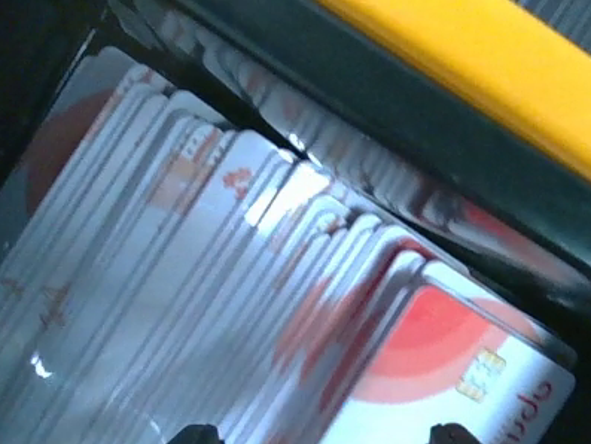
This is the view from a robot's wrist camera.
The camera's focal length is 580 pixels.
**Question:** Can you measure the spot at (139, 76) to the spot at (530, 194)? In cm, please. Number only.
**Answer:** 8.5

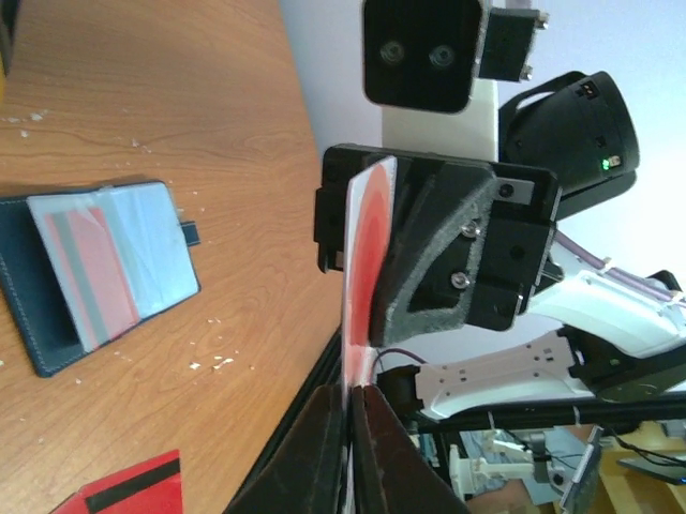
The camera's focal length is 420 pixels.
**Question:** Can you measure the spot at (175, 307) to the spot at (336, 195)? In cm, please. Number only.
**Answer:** 22.2

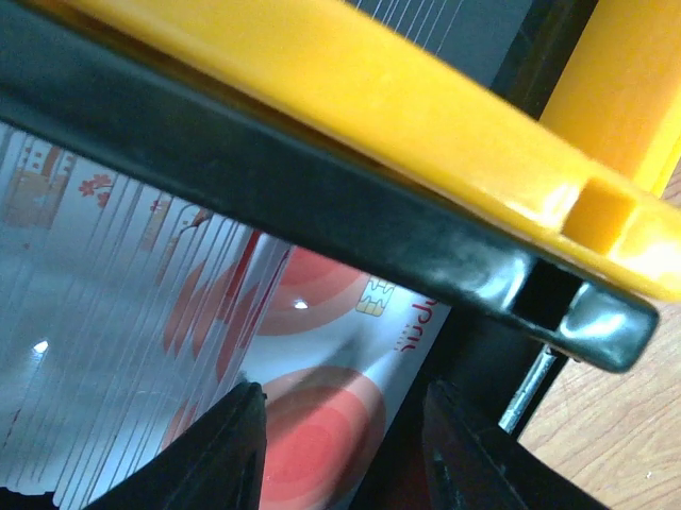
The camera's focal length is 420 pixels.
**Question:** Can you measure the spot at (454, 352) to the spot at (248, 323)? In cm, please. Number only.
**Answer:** 5.4

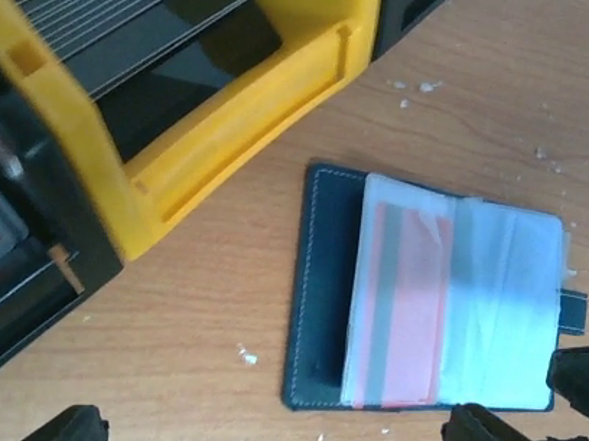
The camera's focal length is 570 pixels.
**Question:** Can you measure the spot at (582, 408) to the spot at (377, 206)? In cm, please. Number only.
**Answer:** 10.5

